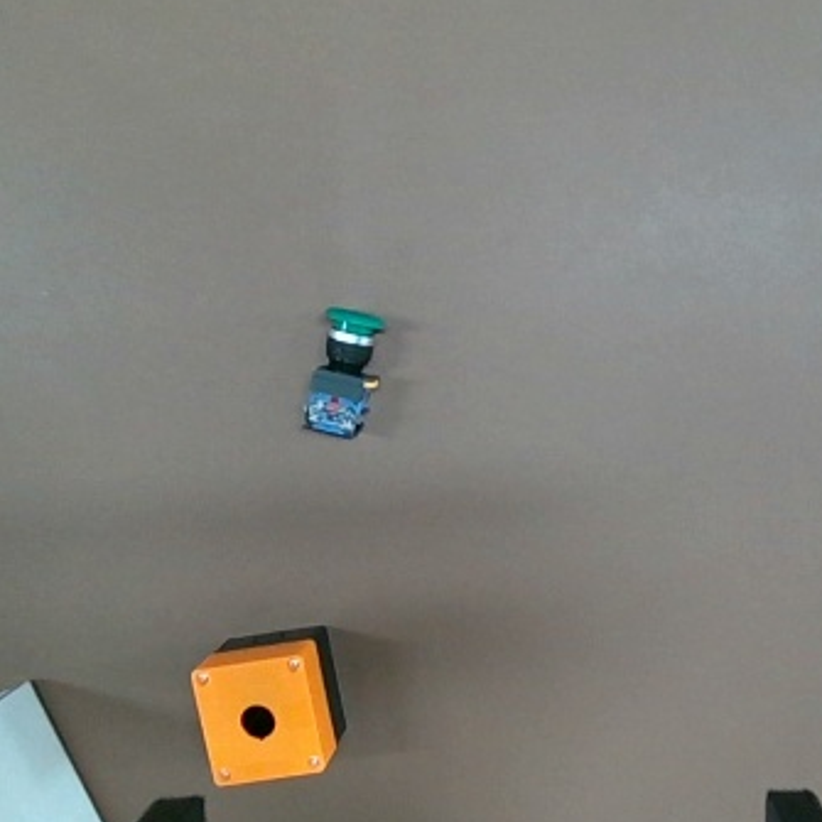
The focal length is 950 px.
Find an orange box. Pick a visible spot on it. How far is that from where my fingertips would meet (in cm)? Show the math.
Where the fingertips would meet: at (487, 810), depth ~ 16.4 cm
Orange box: at (268, 705), depth ~ 59.0 cm
Ahead = object depth - fingertip depth = 59.0 - 16.4 = 42.6 cm
Right of the fingertips ~ -16.5 cm
Down from the fingertips ~ 9.0 cm
Total distance = sqrt(ahead**2 + right**2 + down**2) = sqrt(42.6**2 + (-16.5)**2 + 9.0**2) = 46.6 cm
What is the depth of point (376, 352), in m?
0.62
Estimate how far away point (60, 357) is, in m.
0.63
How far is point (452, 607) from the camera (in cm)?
64.5
